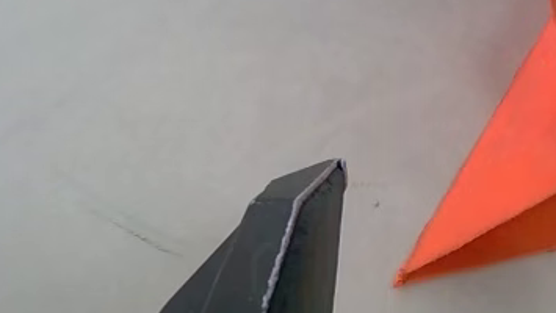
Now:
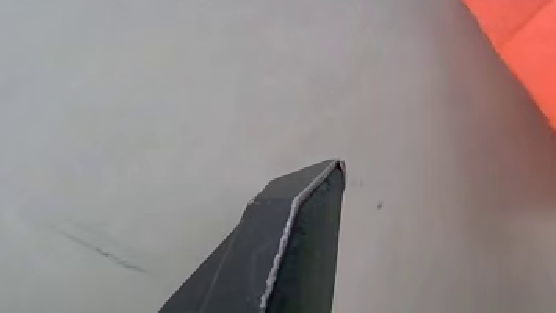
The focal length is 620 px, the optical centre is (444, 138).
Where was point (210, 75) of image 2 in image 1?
[240, 85]
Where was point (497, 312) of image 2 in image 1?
[482, 300]
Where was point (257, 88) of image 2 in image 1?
[281, 96]
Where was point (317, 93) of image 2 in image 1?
[333, 101]
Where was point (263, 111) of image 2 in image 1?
[285, 118]
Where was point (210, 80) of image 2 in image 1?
[240, 89]
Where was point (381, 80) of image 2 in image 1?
[392, 90]
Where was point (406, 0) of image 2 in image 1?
[420, 16]
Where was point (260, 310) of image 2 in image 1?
on the gripper
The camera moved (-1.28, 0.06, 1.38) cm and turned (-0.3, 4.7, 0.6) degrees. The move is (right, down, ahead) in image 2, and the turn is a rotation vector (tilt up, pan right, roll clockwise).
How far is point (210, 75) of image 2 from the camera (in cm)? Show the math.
Match in image 1: (240, 85)
Lens distortion: small
Without the rotation = (240, 85) rotated by (0.3, -4.7, -0.6) degrees = (181, 82)
Parallax in x = 181 - 210 = -29 px
Pixels from centre = 181 - 444 = -263 px
Depth = (focal length * move right - pixels from centre * move ahead) / parallax = (620 * (-1.28) - (-263) * 1.38) / (-29) = (-793.6 - (-362.94)) / (-29) = -430.66 / (-29) = 14.9 cm
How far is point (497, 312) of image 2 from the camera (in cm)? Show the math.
Match in image 1: (482, 300)
Lens distortion: small
Without the rotation = (482, 300) rotated by (0.3, -4.7, -0.6) degrees = (433, 296)
Parallax in x = 433 - 497 = -64 px
Pixels from centre = 433 - 444 = -11 px
Depth = (focal length * move right - pixels from centre * move ahead) / parallax = (620 * (-1.28) - (-11) * 1.38) / (-64) = (-793.6 - (-15.18)) / (-64) = -778.42 / (-64) = 12.2 cm
